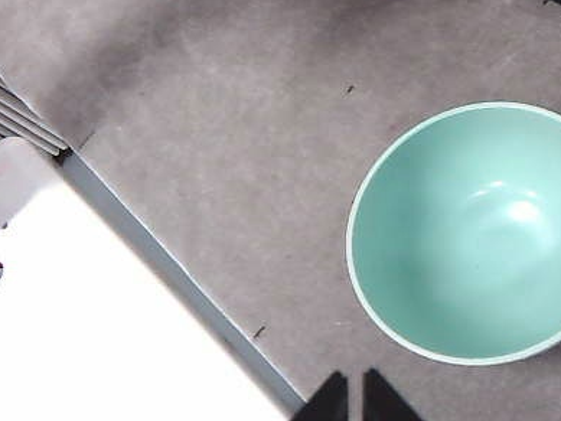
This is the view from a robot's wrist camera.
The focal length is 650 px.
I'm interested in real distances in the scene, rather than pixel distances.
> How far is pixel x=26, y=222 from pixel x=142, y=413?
7.4 in
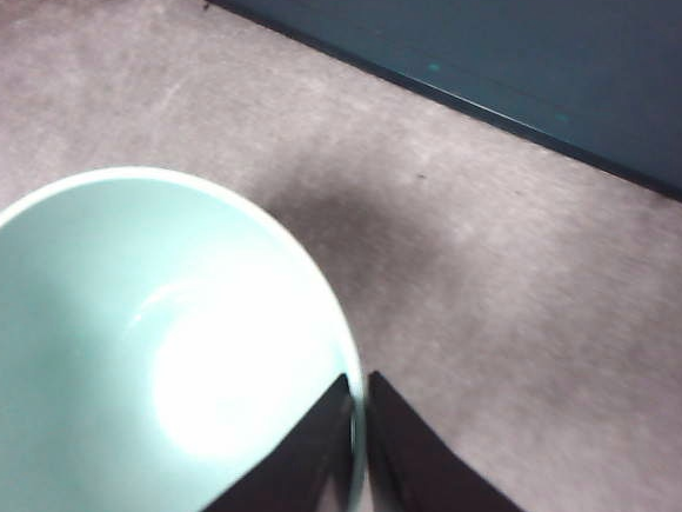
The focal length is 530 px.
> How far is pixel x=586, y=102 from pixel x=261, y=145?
4.6 in
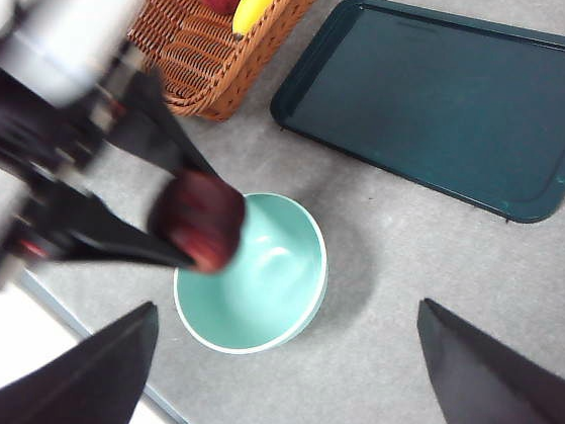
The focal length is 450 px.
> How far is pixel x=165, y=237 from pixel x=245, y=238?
6.2 in
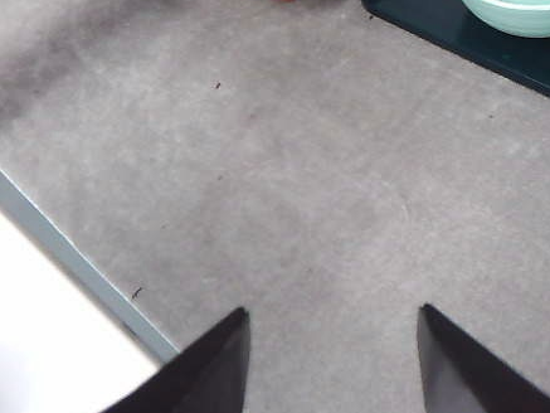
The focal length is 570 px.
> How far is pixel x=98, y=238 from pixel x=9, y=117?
6.2 in
